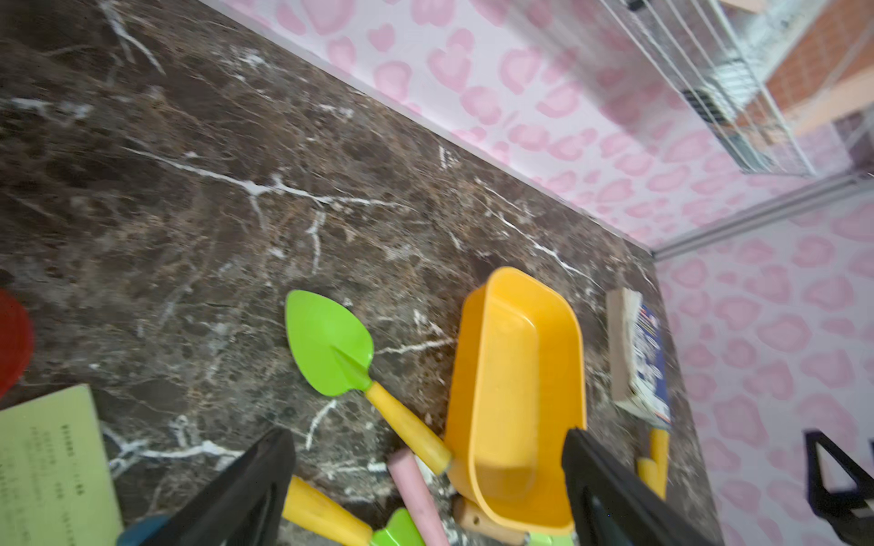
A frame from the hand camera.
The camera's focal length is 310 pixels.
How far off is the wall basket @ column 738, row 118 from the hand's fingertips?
Around 41.0 cm, I'd say.
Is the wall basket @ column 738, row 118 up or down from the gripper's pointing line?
Move the gripper up.
